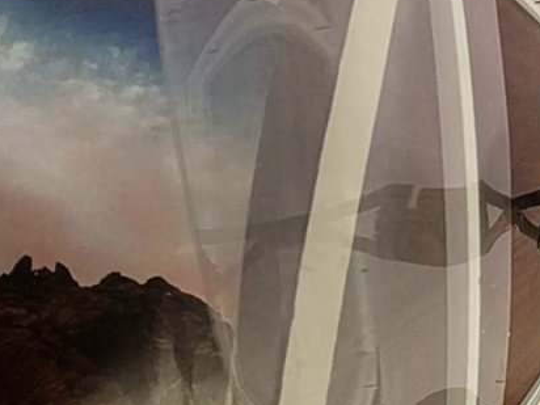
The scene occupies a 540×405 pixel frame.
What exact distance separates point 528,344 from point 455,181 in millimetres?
237

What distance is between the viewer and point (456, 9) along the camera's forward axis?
0.772 ft

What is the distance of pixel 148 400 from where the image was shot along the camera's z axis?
117 mm

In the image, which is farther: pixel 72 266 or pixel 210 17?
pixel 210 17

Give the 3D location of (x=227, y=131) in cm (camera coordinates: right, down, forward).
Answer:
(-1.3, -2.2, 13.6)

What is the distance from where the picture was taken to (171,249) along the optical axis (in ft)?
0.410

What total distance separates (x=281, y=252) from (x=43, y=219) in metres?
0.079

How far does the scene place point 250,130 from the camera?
142 mm

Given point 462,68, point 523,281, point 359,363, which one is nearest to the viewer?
point 359,363

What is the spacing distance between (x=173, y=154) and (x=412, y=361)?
6.31 inches

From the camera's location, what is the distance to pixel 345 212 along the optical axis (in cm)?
17.2

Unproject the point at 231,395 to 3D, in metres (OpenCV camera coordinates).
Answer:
(-0.014, 0.063, 0.136)

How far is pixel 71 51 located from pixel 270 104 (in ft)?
0.224

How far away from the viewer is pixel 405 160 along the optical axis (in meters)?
0.202

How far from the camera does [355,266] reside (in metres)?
0.175

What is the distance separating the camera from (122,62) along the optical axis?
0.115m

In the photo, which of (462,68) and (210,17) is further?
(462,68)

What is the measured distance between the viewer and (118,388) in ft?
0.365

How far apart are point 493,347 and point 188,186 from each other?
0.270 m

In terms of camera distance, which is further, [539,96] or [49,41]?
[539,96]

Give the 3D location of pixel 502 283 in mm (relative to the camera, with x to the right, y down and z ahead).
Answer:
(173, 59, 293)

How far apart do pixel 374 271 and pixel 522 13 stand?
0.327m

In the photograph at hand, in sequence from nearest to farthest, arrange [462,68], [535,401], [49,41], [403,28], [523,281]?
[49,41]
[403,28]
[462,68]
[523,281]
[535,401]
